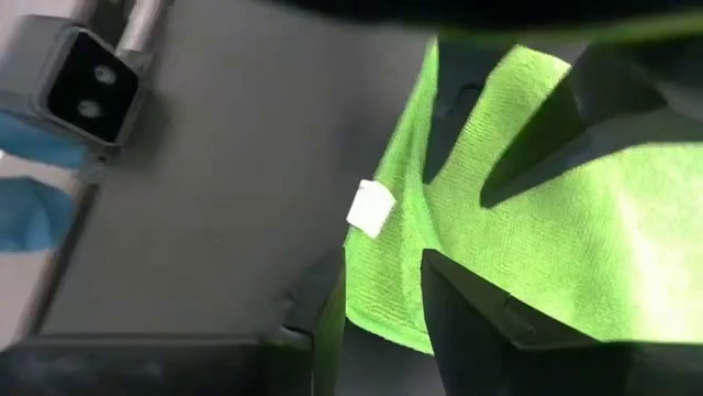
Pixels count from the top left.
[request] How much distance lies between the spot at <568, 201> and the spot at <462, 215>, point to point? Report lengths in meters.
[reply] Approx. 0.047 meters.
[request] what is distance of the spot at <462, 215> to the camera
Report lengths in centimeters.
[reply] Approx. 16.2 centimeters.
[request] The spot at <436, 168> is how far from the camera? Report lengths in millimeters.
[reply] Approx. 145 millimeters.
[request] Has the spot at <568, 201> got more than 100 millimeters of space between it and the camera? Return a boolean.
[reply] True
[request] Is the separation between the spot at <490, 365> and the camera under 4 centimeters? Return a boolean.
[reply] False
